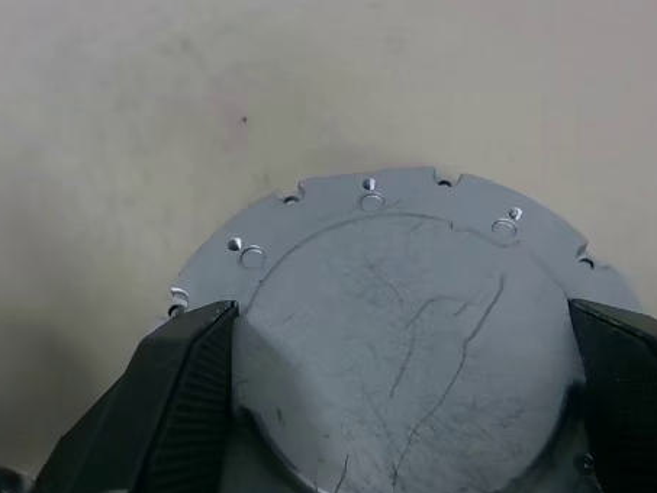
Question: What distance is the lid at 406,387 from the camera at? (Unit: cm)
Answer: roughly 8.8 cm

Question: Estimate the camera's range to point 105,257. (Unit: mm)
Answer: roughly 153 mm

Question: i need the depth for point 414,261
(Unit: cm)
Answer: roughly 9.9 cm

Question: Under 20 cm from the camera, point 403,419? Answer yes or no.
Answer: yes

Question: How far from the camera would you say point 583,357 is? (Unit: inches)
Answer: roughly 3.5 in

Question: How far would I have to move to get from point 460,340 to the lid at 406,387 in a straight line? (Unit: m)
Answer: roughly 0.012 m

